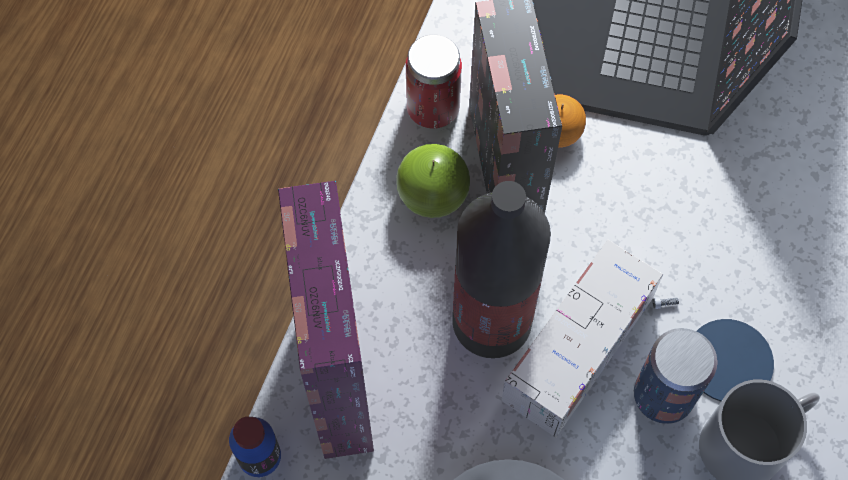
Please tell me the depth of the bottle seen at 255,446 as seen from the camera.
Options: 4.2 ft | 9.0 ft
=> 4.2 ft
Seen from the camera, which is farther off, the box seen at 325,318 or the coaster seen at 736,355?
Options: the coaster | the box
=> the coaster
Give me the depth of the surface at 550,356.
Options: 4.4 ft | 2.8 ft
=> 4.4 ft
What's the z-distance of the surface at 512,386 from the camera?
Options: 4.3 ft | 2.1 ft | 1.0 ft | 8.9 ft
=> 4.3 ft
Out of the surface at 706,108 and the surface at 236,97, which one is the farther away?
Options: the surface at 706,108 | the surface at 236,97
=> the surface at 236,97
